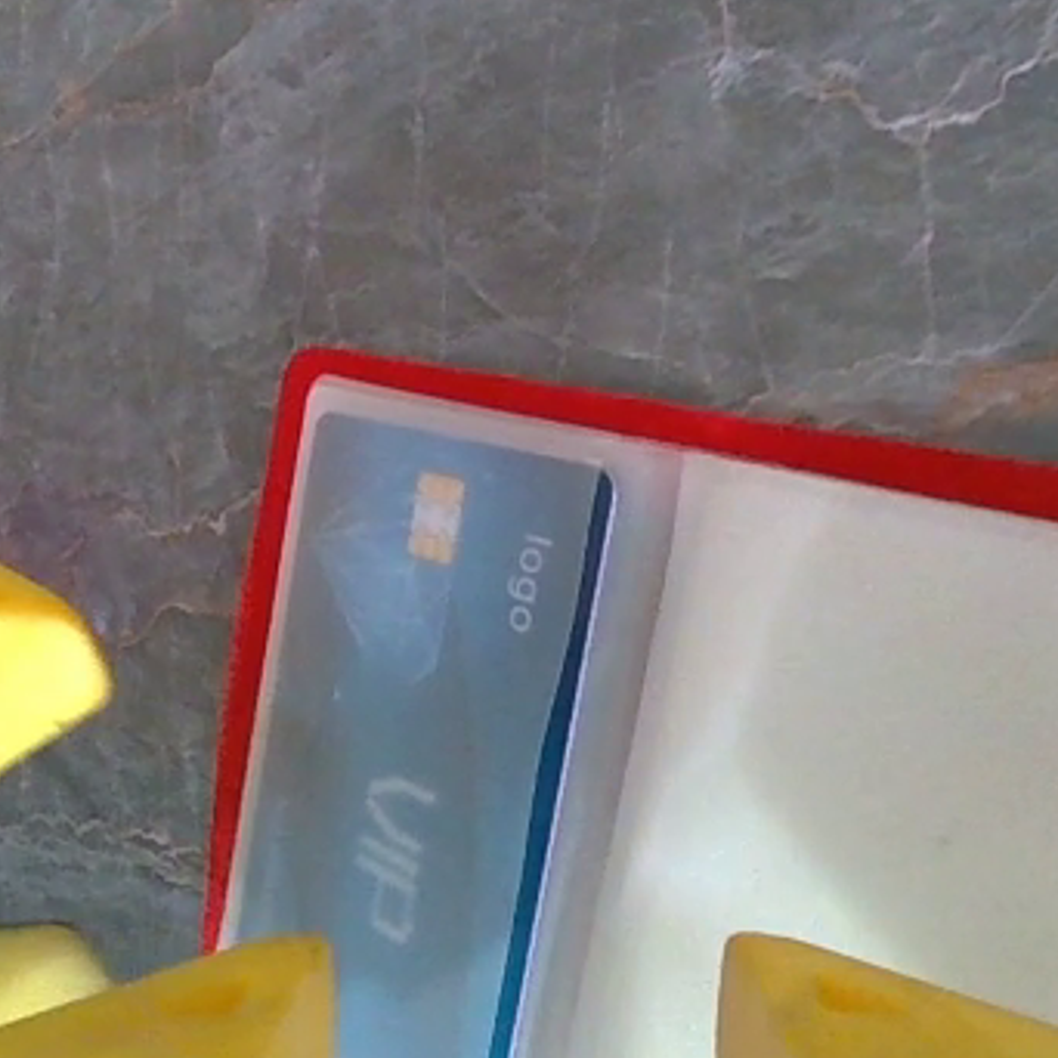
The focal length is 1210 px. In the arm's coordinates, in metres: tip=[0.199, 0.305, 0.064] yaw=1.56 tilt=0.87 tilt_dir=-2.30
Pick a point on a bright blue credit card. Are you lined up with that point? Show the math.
Bright blue credit card: at (447, 555)
Where the gripper would land if it went straight down: (779, 907)
Error right in the picture ≈ -0.043 m
Error up in the picture ≈ 0.038 m
Picture right, in the arm's axes = (cos(yaw), sin(yaw)) = (cos(1.56), sin(1.56)) = (0.011, 1.000)
Picture up, in the arm's axes = (-sin(yaw), cos(yaw)) = (-1.000, 0.011)
Move = error right × picture right + error up × picture up = -0.043 × (0.011, 1.000) + 0.038 × (-1.000, 0.011) = (-0.038, -0.043) m
Goal = tip + move = (0.199, 0.305) + (-0.038, -0.043) = (0.161, 0.262) m
Length of the move = √((-0.038)² + (-0.043)²) = 0.057 m
Lined up (within 0.02 m)? 0.057 ≥ 0.02, so no
